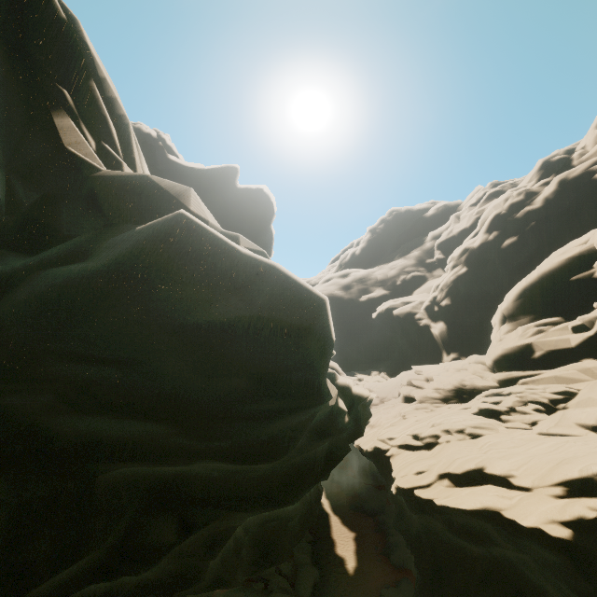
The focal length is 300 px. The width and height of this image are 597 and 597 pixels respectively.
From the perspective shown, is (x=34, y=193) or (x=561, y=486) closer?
(x=34, y=193)

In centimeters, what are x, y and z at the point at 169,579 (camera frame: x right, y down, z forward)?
(-300, 652, 692)

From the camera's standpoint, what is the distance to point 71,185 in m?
3.60

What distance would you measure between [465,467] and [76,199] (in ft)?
41.7

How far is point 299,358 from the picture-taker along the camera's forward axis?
8.48 feet

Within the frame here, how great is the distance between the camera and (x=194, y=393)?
2730 millimetres

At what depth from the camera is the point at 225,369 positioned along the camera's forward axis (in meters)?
2.48

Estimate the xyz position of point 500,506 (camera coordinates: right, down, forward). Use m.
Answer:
(5.18, 5.35, 7.66)

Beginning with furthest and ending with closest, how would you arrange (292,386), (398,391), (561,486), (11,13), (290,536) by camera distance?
(398,391) → (290,536) → (561,486) → (11,13) → (292,386)

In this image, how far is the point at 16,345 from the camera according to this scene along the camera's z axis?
7.64 feet

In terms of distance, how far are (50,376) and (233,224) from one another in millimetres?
38056

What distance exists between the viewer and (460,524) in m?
10.2

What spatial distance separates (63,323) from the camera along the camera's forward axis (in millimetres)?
2170

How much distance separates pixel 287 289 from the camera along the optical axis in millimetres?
2262

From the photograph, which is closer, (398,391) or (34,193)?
(34,193)

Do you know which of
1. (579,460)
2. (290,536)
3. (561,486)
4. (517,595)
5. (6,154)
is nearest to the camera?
(6,154)

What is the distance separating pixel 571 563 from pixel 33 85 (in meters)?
12.8

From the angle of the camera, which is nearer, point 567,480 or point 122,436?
point 122,436

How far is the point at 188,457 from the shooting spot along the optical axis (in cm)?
350

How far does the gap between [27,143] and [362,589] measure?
2864cm

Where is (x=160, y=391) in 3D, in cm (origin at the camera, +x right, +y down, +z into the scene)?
(-126, 85, 274)

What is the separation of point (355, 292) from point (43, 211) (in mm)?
68512

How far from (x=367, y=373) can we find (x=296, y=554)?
99.1 ft
